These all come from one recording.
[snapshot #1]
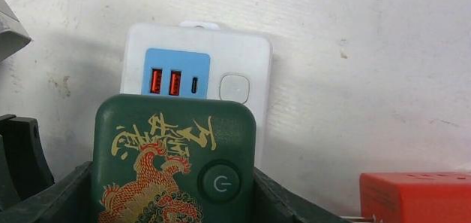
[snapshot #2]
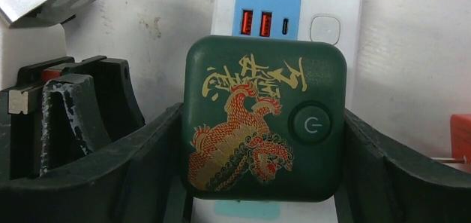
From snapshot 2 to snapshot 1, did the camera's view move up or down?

up

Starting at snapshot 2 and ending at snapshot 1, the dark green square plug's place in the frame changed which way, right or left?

left

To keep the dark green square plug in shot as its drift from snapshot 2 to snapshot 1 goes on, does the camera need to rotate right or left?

left

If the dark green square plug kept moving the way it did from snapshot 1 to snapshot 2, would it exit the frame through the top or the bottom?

the top

